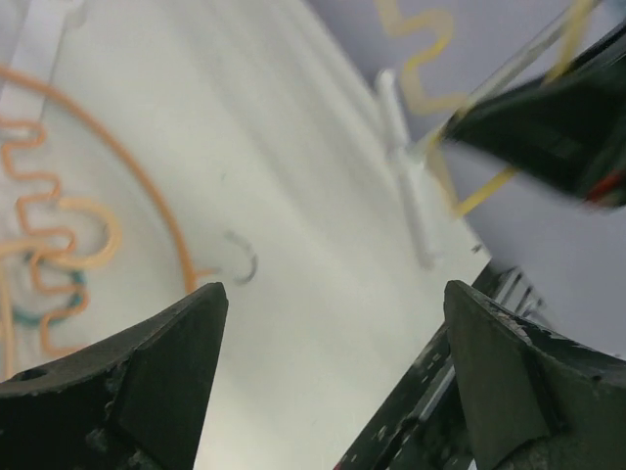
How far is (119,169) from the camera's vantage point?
0.42 meters

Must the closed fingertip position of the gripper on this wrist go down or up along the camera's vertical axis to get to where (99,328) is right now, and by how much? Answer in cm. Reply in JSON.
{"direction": "down", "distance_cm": 5.6}

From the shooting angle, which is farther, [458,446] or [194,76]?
[194,76]

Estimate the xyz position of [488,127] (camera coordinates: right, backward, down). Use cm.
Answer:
(9.6, -22.5, -5.9)

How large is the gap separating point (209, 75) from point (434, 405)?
0.49m

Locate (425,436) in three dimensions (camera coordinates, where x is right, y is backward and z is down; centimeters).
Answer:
(12.8, -46.7, 22.7)

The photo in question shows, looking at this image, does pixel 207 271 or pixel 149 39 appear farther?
pixel 149 39

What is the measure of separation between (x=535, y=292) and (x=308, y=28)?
1.994 feet

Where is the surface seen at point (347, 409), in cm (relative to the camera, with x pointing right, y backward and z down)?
(3.7, -43.7, 18.2)

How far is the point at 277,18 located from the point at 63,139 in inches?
16.16

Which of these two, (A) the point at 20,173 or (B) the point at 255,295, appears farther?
(B) the point at 255,295

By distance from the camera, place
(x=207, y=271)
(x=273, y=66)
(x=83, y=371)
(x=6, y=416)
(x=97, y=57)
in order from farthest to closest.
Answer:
1. (x=273, y=66)
2. (x=97, y=57)
3. (x=207, y=271)
4. (x=83, y=371)
5. (x=6, y=416)

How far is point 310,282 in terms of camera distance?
1.579 feet

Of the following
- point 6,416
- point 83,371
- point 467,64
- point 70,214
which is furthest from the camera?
point 467,64

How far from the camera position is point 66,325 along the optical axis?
1.107ft

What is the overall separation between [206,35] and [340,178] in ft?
0.85

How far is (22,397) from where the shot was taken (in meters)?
0.06

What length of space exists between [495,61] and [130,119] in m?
0.53

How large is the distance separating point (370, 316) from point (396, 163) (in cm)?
26.5

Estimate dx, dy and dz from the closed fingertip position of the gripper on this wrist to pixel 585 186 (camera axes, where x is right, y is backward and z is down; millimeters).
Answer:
(133, -59, -44)

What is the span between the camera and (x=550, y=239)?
26.93 inches

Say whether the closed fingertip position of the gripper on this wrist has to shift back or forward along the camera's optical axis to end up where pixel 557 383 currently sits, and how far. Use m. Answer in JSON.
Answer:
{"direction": "back", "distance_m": 0.082}

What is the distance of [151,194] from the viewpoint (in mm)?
423

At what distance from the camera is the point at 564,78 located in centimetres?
19.8

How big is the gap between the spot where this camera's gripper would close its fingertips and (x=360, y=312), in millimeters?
364

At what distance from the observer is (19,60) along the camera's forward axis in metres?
0.39

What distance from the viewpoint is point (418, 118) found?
74.8 cm
